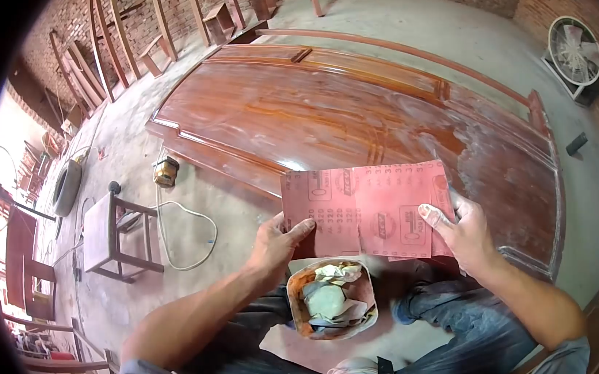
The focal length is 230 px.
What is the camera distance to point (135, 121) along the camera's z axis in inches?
49.95

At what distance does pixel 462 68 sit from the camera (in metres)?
0.773

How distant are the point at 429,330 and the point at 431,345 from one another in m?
0.063

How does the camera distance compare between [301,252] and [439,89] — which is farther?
[439,89]

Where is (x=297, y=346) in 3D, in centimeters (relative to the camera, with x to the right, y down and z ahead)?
(-2.1, 51.3, 59.4)

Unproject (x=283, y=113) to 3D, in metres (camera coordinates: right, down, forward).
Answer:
(-0.053, -0.225, 0.669)

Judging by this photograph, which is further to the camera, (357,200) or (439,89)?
(439,89)

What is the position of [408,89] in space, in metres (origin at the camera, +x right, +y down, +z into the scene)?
(0.360, -0.343, 0.651)

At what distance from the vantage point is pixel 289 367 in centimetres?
29.9

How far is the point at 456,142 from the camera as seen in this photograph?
21.07 inches

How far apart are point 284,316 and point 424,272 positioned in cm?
42.9

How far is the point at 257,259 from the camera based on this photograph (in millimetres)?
287

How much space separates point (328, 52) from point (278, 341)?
112.6 centimetres

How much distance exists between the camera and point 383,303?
1.958 ft

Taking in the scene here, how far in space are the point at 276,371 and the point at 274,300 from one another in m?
0.261

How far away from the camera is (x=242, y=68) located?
2.776 ft

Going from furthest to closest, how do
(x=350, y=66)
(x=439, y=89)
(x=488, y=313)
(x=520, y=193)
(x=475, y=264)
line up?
(x=350, y=66), (x=439, y=89), (x=520, y=193), (x=488, y=313), (x=475, y=264)

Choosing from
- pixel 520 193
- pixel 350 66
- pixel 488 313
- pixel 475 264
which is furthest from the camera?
pixel 350 66

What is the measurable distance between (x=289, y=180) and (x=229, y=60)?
0.885m

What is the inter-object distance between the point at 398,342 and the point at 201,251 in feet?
2.602

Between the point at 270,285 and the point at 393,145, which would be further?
the point at 393,145

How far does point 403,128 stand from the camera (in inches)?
22.53

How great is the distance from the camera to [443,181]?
241 millimetres
